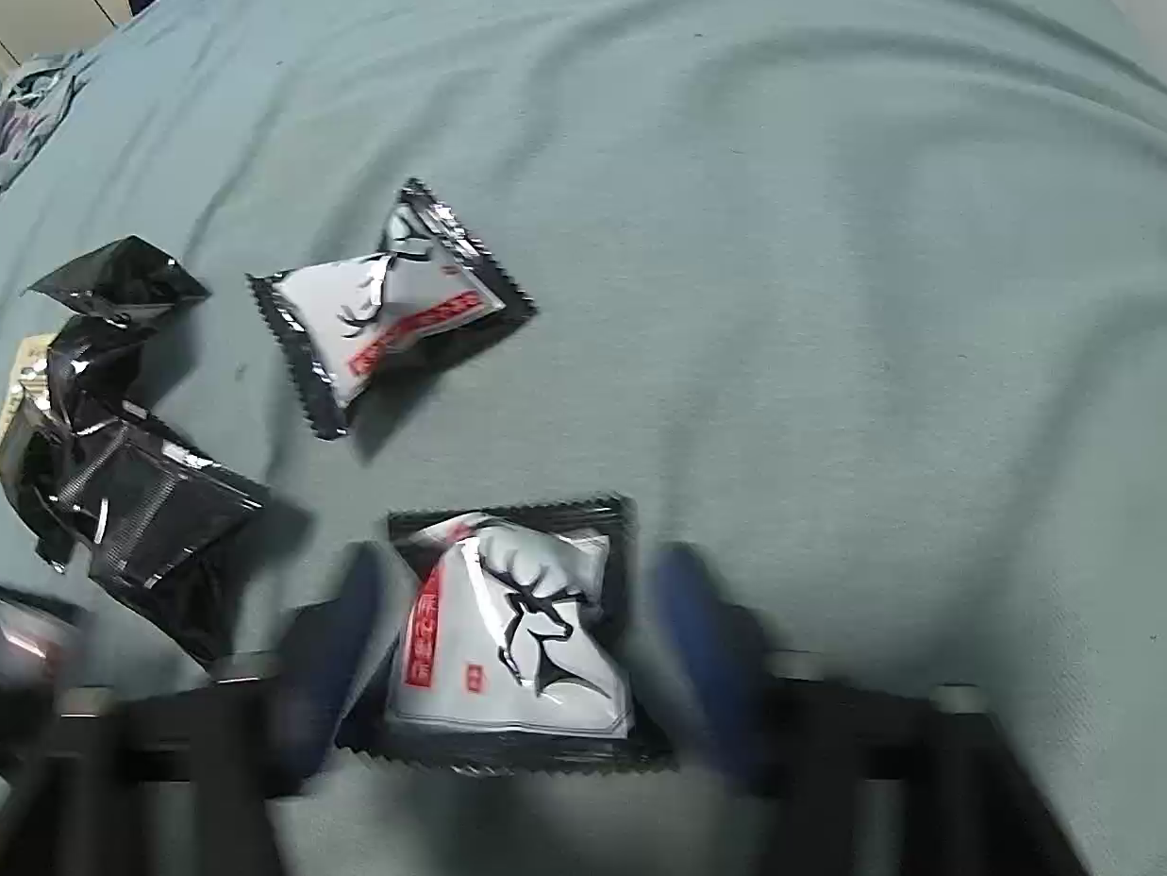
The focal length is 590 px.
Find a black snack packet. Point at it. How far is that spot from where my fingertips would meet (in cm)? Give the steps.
Where the fingertips would meet: pixel (523, 568), depth ~ 12.9 cm
Black snack packet: pixel (425, 300), depth ~ 14.2 cm
Forward = object depth - fingertip depth = 14.2 - 12.9 = 1.3 cm
Right of the fingertips ~ -2.4 cm
Down from the fingertips ~ -6.3 cm
Straight-line distance = sqrt(forward**2 + right**2 + down**2) = sqrt(1.3**2 + (-2.4)**2 + (-6.3)**2) = 6.9 cm
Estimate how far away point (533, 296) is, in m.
0.159
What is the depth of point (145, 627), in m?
0.149
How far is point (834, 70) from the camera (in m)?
0.169
